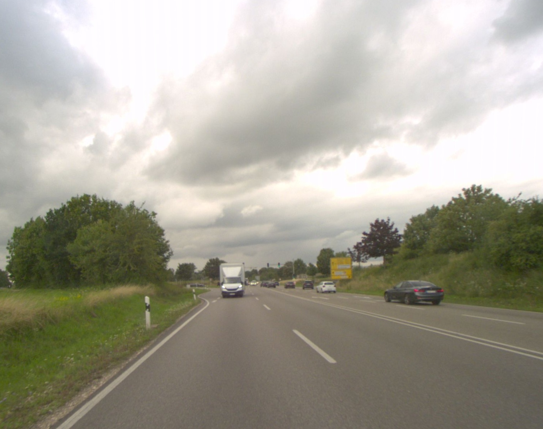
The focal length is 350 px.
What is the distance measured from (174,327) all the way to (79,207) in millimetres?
29442

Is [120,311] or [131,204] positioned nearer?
[120,311]

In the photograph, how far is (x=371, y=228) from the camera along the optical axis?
53.2 m

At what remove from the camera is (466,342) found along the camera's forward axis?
900 cm

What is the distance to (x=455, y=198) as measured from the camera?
44096 mm

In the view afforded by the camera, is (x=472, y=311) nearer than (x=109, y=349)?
No

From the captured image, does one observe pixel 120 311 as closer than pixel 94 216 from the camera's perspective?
Yes

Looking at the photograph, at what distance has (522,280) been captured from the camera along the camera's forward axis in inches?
914

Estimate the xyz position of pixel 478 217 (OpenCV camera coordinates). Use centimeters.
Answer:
(2259, 80, 4286)

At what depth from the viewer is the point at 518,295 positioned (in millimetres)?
21974

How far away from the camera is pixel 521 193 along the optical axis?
38509 millimetres

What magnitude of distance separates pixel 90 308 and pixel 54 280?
39.6 metres

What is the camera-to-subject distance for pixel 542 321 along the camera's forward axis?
13562 millimetres

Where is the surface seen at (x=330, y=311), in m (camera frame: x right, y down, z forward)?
(2.89, 4.90, 17.60)

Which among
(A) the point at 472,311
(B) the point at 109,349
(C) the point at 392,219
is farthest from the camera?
(C) the point at 392,219

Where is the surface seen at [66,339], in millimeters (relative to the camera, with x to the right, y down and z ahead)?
(-5909, 3508, 8967)

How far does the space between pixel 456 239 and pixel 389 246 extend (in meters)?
10.4

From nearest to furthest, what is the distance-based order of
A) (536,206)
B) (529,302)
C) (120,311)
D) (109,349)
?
1. (109,349)
2. (120,311)
3. (529,302)
4. (536,206)

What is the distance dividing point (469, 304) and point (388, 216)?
33279mm

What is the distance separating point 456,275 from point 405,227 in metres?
29.8

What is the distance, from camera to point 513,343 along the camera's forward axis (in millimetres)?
8918

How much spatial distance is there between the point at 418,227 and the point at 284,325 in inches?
1995

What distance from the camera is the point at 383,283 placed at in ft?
142
